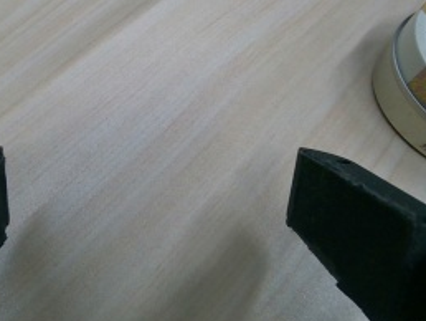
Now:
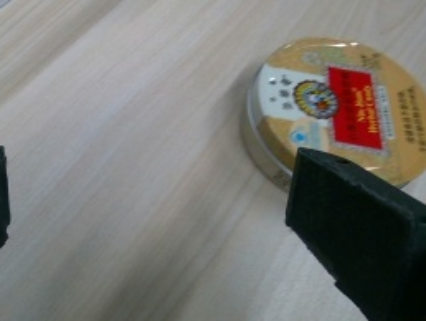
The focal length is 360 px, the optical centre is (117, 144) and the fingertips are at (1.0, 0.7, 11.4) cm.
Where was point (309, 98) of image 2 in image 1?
out of view
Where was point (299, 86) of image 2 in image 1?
out of view
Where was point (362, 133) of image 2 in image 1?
out of view
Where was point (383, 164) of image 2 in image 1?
out of view
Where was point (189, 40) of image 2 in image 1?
out of view
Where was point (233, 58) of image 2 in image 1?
[358, 17]
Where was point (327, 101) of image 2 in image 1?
out of view
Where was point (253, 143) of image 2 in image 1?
[396, 104]
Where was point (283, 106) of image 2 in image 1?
out of view
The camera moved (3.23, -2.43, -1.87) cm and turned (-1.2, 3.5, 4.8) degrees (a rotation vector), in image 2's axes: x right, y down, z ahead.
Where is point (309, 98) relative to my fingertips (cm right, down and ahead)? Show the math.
Same point in image 1: out of view, so can't triangulate
Depth by eye ~ 14.1 cm
Right of the camera = (x - centre x) * depth / focal length = (309 - 117) * 14.1 / 360 = 7.5 cm
Down from the camera = (y - centre y) * depth / focal length = (98 - 144) * 14.1 / 360 = -1.8 cm
From the fingertips = (right, down, depth) - fingertips = (7.5, -1.8, 14.1) - (1.0, 0.7, 11.4) = (6.5, -2.5, 2.7) cm
Between the fingers? no
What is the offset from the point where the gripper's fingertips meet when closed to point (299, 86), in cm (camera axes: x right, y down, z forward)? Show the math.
Same point in image 1: out of view, so can't triangulate
Depth by eye ~ 14.3 cm
Right of the camera = (x - centre x) * depth / focal length = (299 - 117) * 14.3 / 360 = 7.2 cm
Down from the camera = (y - centre y) * depth / focal length = (86 - 144) * 14.3 / 360 = -2.3 cm
From the fingertips = (right, down, depth) - fingertips = (7.2, -2.3, 14.3) - (1.0, 0.7, 11.4) = (6.2, -3.0, 2.9) cm
Between the fingers? no
